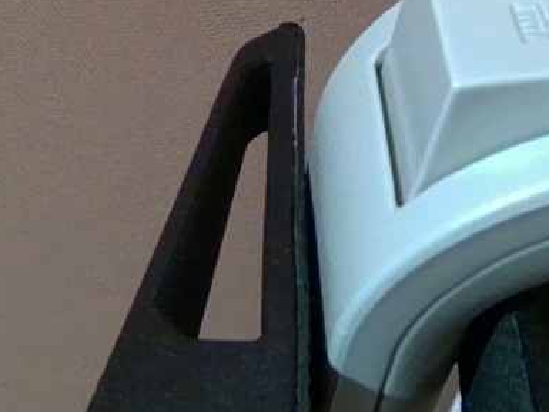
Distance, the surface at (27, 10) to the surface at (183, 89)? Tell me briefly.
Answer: approx 6 cm
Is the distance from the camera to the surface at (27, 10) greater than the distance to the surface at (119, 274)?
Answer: no
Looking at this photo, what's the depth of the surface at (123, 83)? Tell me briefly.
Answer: Roughly 31 cm from the viewpoint.
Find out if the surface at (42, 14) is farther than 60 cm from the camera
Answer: no
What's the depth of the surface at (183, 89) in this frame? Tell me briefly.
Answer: The depth is 32 cm.
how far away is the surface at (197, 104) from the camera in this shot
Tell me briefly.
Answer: It's about 33 cm away.
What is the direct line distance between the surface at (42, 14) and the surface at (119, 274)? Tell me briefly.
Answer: 12 cm or so.
